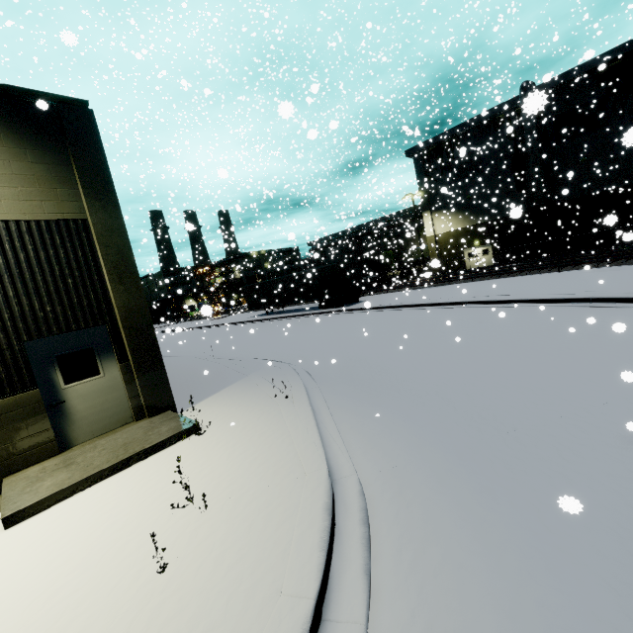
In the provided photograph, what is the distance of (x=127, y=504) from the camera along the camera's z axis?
15.6ft

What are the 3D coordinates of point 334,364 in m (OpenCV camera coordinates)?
(0.62, 1.63, 10.77)

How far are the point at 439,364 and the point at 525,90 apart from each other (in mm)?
33882

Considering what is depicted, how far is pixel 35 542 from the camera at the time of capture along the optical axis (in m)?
4.34

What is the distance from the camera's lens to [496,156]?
33.3 m

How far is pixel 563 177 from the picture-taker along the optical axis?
3003 cm

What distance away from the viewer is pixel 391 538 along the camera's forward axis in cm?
349

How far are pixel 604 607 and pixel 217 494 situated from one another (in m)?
4.23

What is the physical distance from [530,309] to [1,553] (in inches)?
615

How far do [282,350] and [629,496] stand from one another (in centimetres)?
1270

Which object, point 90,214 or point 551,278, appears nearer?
point 90,214

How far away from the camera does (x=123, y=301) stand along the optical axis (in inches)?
301

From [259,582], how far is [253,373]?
7978 millimetres

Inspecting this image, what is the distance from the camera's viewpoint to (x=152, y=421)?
7.59 m

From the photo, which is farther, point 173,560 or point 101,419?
point 101,419

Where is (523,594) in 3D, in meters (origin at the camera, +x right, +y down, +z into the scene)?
(1.75, 2.35, 2.67)

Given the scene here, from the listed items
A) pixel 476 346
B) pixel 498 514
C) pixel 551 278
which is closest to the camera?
pixel 498 514

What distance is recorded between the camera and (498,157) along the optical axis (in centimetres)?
3316

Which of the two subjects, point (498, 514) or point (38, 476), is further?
point (38, 476)

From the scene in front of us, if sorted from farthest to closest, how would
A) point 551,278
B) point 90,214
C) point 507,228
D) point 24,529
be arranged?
point 507,228, point 551,278, point 90,214, point 24,529

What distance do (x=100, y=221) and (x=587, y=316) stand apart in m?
14.1

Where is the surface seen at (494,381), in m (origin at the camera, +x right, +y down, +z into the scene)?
(3.84, 1.40, 6.85)

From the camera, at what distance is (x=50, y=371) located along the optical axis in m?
6.90
